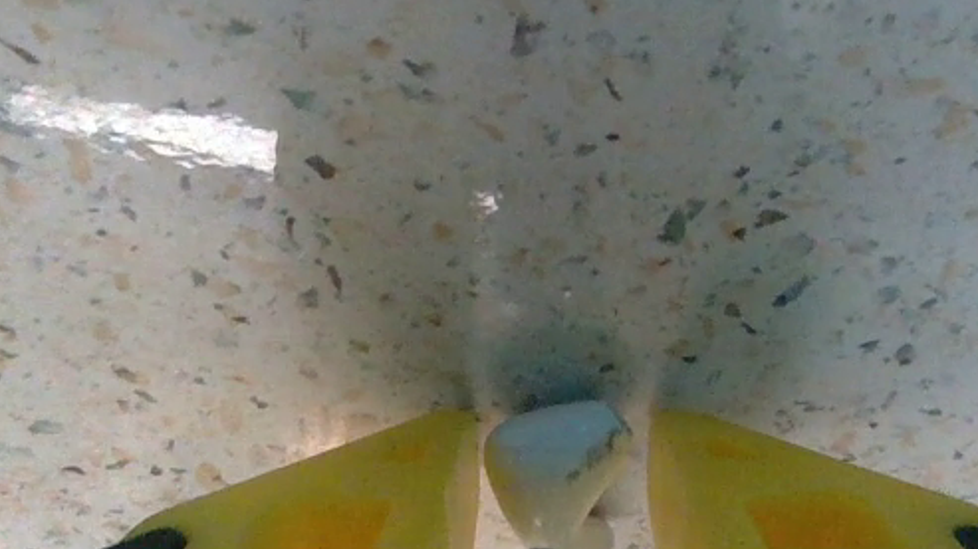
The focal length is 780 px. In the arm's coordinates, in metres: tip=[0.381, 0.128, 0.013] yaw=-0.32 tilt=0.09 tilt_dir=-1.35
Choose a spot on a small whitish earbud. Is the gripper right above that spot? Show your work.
Small whitish earbud: pixel (552, 454)
Spot straight below the gripper: (562, 446)
Gap right in the picture ≈ -0.001 m
Gap up in the picture ≈ 0.006 m
Picture right, in the arm's axes = (cos(yaw), sin(yaw)) = (cos(-0.32), sin(-0.32)) = (0.949, -0.315)
Picture up, in the arm's axes = (-sin(yaw), cos(yaw)) = (0.315, 0.949)
Move = gap right × picture right + gap up × picture up = -0.001 × (0.949, -0.315) + 0.006 × (0.315, 0.949) = (0.001, 0.006) m
New position = tip + move = (0.381, 0.128) + (0.001, 0.006) = (0.382, 0.134) m
Distance to move = √(0.001² + 0.006²) = 0.006 m
Lined up (within 0.02 m)? 0.006 < 0.02, so yes
